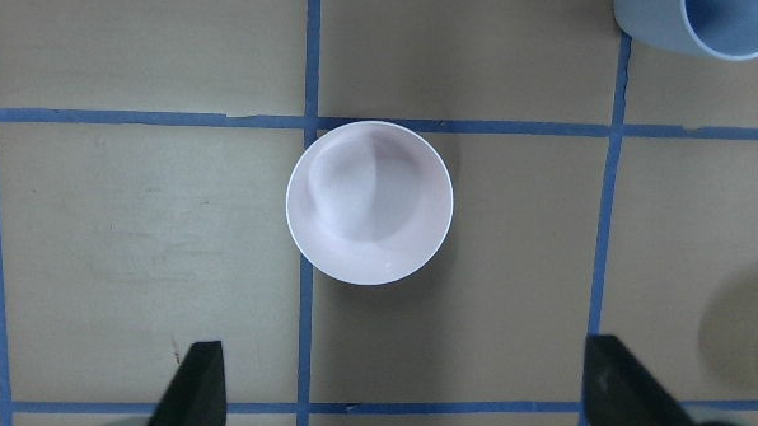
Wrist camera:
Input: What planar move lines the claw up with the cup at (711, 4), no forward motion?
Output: Right by 24 cm, then up by 12 cm.
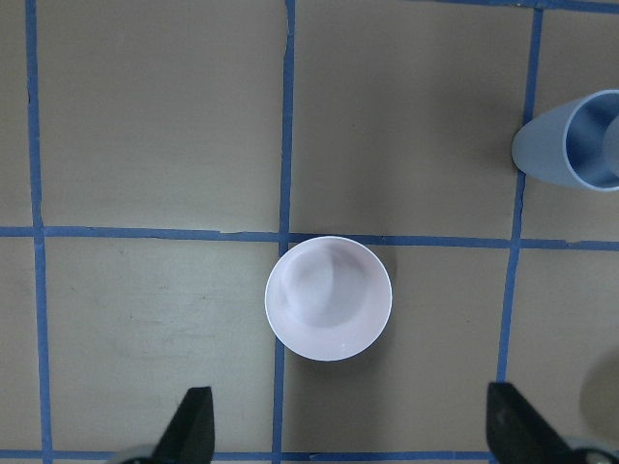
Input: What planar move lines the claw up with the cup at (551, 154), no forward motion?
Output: Right by 18 cm, then up by 10 cm.
